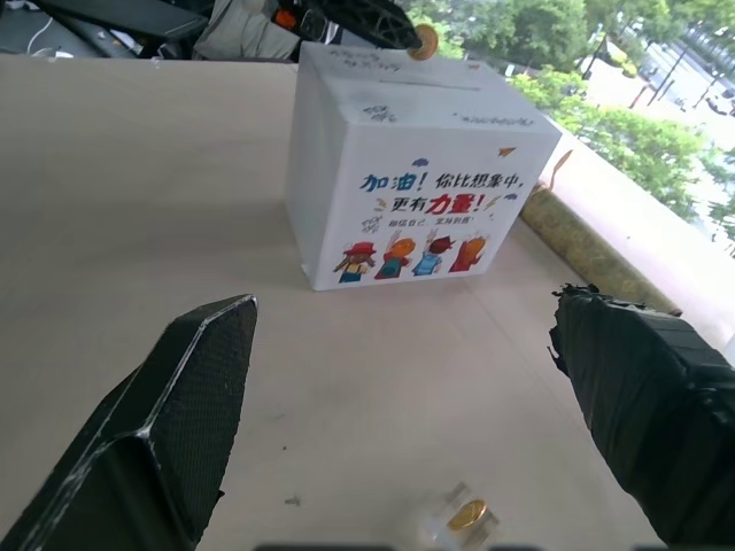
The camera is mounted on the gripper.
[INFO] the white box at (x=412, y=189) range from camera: 12 in.
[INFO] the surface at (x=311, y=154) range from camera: 13 in.
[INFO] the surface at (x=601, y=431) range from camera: 3 in.
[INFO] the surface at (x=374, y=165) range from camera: 11 in.
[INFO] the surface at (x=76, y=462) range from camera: 2 in.
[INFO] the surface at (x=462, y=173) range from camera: 12 in.
